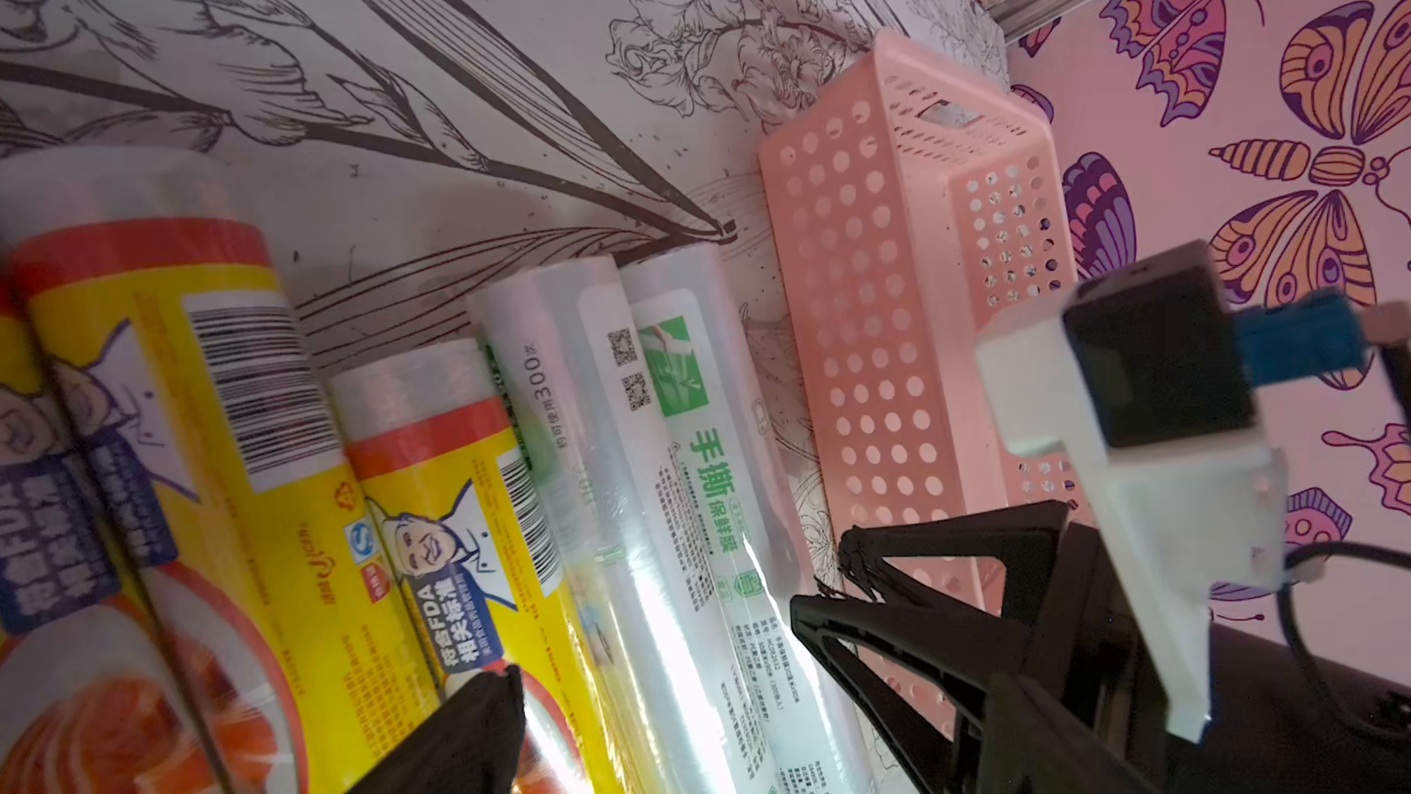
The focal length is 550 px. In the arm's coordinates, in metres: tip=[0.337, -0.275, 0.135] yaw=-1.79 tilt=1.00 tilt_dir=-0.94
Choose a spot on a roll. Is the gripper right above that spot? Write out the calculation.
Roll: at (556, 324)
Where the gripper would land: (542, 638)
Error right in the picture ≈ -0.005 m, ignoring height (the point only appears right of the landing spot because of the viewpoint)
Error up in the picture ≈ 0.082 m
Picture right, in the arm's axes = (cos(yaw), sin(yaw)) = (cos(-1.79), sin(-1.79)) = (-0.217, -0.976)
Picture up, in the arm's axes = (-sin(yaw), cos(yaw)) = (0.976, -0.217)
Move = error right × picture right + error up × picture up = -0.005 × (-0.217, -0.976) + 0.082 × (0.976, -0.217) = (0.081, -0.013) m
New position = tip + move = (0.337, -0.275) + (0.081, -0.013) = (0.418, -0.288) m
Length of the move = √(0.081² + (-0.013)²) = 0.082 m
Lined up (within 0.02 m)? 0.082 ≥ 0.02, so no
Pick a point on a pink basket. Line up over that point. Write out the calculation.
Pink basket: at (929, 204)
Where the gripper would land: (542, 638)
Error right in the picture ≈ 0.289 m
Error up in the picture ≈ 0.247 m
Picture right, in the arm's axes = (cos(yaw), sin(yaw)) = (cos(-1.79), sin(-1.79)) = (-0.217, -0.976)
Picture up, in the arm's axes = (-sin(yaw), cos(yaw)) = (0.976, -0.217)
Move = error right × picture right + error up × picture up = 0.289 × (-0.217, -0.976) + 0.247 × (0.976, -0.217) = (0.178, -0.336) m
New position = tip + move = (0.337, -0.275) + (0.178, -0.336) = (0.515, -0.611) m
Length of the move = √(0.178² + (-0.336)²) = 0.380 m
Already lined up (within 0.02 m)? 0.380 ≥ 0.02, so no
